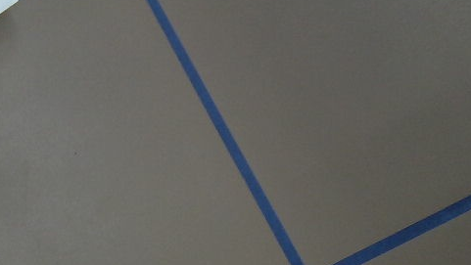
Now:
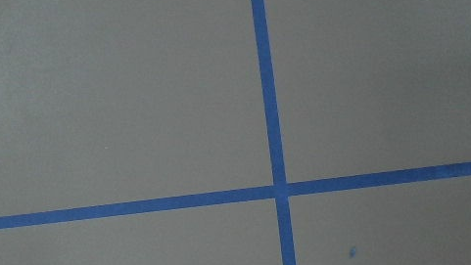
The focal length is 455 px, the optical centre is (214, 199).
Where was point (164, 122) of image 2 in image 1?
[185, 259]
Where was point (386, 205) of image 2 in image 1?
[408, 263]
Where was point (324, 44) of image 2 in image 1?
[294, 143]
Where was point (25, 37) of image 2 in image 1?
[48, 229]
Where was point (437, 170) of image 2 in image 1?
[441, 215]
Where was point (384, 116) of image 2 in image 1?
[372, 185]
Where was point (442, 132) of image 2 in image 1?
[429, 179]
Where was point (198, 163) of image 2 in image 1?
out of view
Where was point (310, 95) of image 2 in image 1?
[300, 190]
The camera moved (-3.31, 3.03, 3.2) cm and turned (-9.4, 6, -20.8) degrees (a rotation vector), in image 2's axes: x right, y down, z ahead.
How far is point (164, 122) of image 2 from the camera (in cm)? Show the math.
Same point in image 1: (185, 259)
Lens distortion: small
With the camera's turn undone = (185, 259) rotated by (9.4, -6, 20.8) degrees = (132, 163)
Parallax in y = 163 - 122 = 41 px
Pixels from centre = 163 - 199 = -36 px
Depth = (focal length · move down - pixels from centre · move ahead) / parallax = (455 · 3.03 - (-36) · 3.2) / 41 = (1378.65 - (-115.2)) / 41 = 1493.85 / 41 = 36.4 cm
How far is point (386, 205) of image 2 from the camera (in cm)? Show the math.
Same point in image 1: (408, 263)
Lens distortion: small
With the camera's turn undone = (408, 263) rotated by (9.4, -6, 20.8) degrees = (332, 241)
Parallax in x = 332 - 386 = -54 px
Pixels from centre = 332 - 214 = 118 px
Depth = (focal length · move right - pixels from centre · move ahead) / parallax = (455 · (-3.31) - 118 · 3.2) / (-54) = (-1506.05 - 377.6) / (-54) = -1883.65 / (-54) = 34.9 cm
